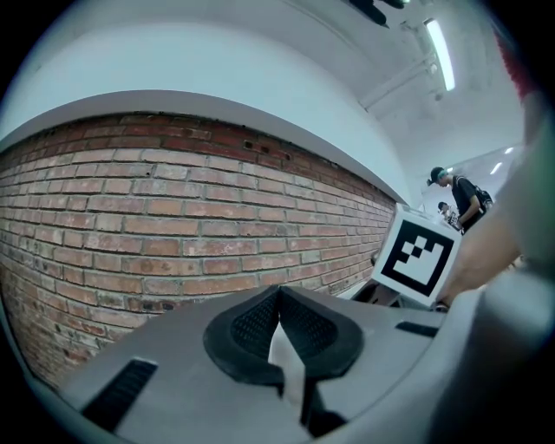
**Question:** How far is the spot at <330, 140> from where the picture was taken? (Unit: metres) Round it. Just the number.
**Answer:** 0.58

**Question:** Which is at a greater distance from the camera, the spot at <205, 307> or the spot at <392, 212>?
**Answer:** spot at <392, 212>

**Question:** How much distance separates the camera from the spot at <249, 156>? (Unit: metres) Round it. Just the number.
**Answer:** 0.50

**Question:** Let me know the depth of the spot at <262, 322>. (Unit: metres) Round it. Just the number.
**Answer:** 0.08

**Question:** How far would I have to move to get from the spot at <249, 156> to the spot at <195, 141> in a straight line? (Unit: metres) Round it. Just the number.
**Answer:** 0.22

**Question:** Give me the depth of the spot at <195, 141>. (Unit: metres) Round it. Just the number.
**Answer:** 0.40

